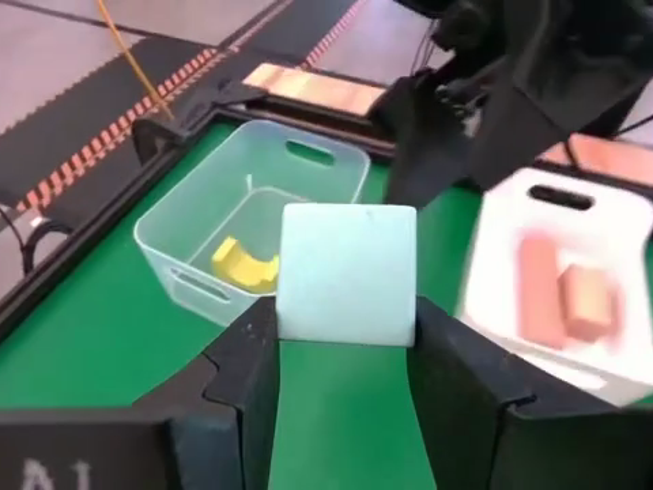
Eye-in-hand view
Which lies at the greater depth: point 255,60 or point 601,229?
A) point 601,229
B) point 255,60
B
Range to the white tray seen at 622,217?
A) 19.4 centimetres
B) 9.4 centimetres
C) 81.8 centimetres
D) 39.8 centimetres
D
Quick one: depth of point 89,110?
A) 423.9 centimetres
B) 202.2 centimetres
B
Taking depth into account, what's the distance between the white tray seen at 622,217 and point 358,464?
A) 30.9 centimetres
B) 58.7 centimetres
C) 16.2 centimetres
A
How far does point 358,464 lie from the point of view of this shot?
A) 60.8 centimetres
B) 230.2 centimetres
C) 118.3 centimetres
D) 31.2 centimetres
D
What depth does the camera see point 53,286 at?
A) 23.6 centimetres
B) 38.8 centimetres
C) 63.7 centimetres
B
